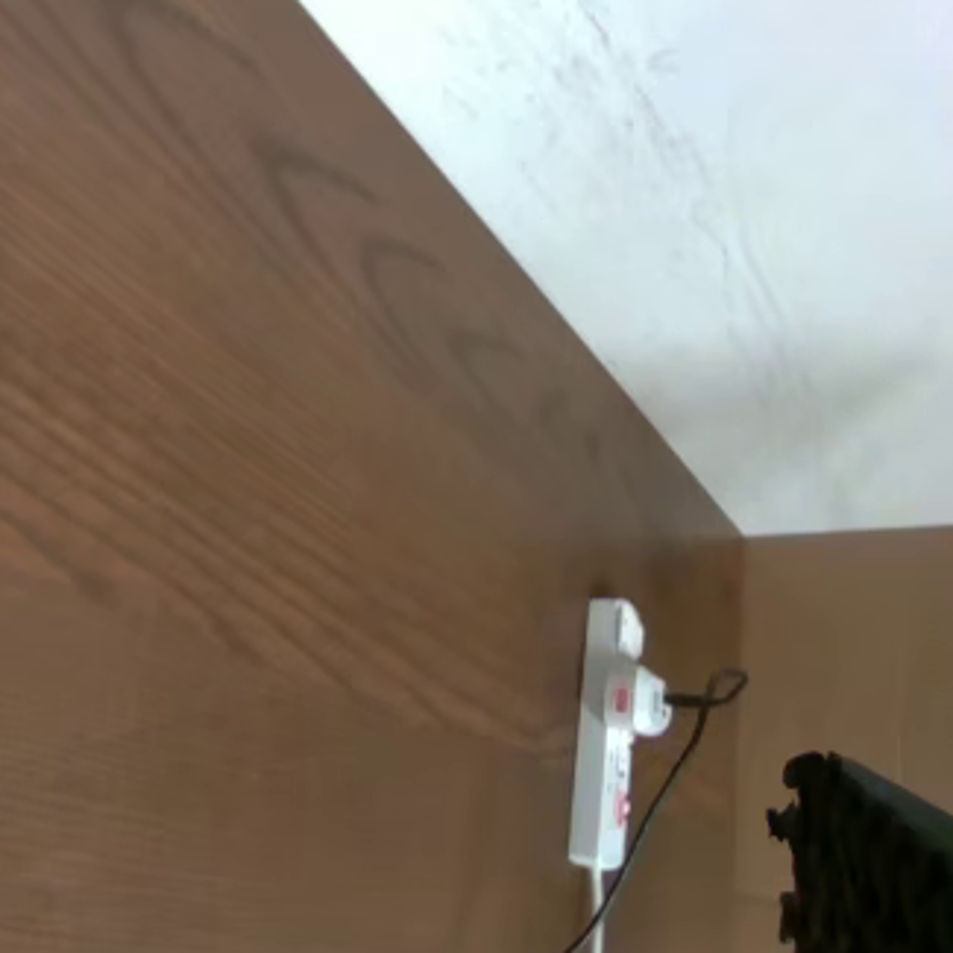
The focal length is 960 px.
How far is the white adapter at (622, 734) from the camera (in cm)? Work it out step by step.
Real size ≈ 20.4 cm
Edge pixels: (612, 867), (633, 604)
Apparent size = √((633 - 612)² + (867 - 604)²) = 264 px
Depth = focal length · real size / apparent size = 960 · 20.4 / 264 = 74.2 cm
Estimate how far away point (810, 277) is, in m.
0.695
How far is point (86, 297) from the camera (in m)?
0.399
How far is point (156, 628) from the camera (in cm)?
41.5
